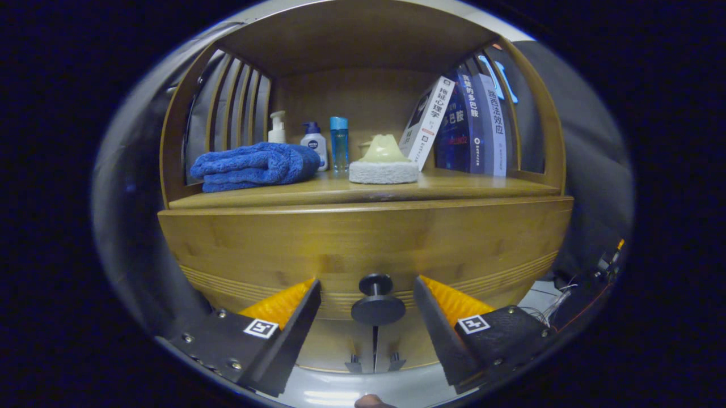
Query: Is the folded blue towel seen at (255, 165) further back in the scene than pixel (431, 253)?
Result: yes
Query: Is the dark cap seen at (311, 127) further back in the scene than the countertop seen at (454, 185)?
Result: yes
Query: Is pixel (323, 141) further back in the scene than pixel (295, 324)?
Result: yes
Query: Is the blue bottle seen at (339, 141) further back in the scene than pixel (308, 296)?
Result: yes
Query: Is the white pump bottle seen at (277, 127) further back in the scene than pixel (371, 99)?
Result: no
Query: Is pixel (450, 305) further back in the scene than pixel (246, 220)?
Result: no
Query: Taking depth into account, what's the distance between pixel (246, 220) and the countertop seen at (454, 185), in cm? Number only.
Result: 18.8
